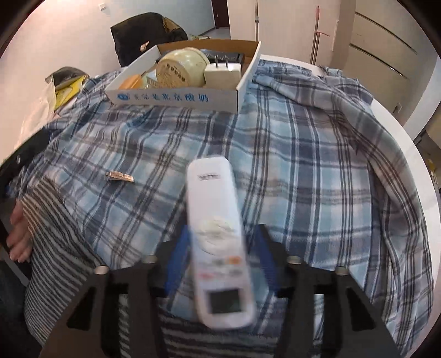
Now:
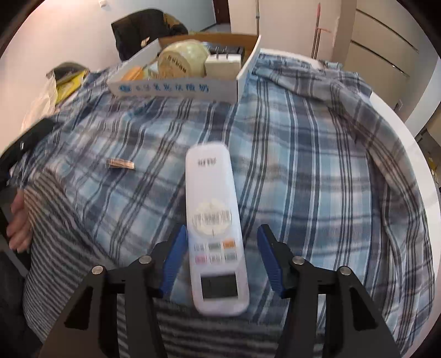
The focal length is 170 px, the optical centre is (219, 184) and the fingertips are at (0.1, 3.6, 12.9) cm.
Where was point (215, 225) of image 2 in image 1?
[218, 242]
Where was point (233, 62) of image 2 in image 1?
[233, 71]
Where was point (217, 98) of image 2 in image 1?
[216, 108]
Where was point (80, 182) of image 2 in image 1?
[79, 193]
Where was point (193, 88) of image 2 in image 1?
[192, 98]
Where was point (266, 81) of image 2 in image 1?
[266, 90]
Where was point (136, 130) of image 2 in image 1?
[135, 141]
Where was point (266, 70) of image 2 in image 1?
[267, 78]
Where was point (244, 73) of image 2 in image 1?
[244, 82]
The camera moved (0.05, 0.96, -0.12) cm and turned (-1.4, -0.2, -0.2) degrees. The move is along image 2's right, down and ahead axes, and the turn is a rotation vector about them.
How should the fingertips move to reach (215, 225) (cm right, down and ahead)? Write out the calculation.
Same point in image 1: (218, 242)
Lens distortion: too large to triangulate
Estimated depth ≈ 11.1 cm
Right of the camera = (x − centre x) × depth / focal length = (215 − 219) × 11.1 / 170 = -0.3 cm
Down from the camera = (y − centre y) × depth / focal length = (225 − 184) × 11.1 / 170 = 2.7 cm
Offset = (right, down, depth) − fingertips = (-0.3, 2.7, 11.1) − (0.1, 3.6, 12.9) = (-0.4, -0.9, -1.8) cm
Is that point where the fingertips would close? maybe
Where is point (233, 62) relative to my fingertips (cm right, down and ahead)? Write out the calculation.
Same point in image 1: (233, 71)
Lens distortion: too large to triangulate
Estimated depth ≈ 16.9 cm
Right of the camera ≈ 1.7 cm
Down from the camera ≈ -14.9 cm
Offset = (right, down, depth) − fingertips = (1.7, -14.9, 16.9) − (0.1, 3.6, 12.9) = (1.6, -18.5, 4.0) cm
Is that point where the fingertips would close? no
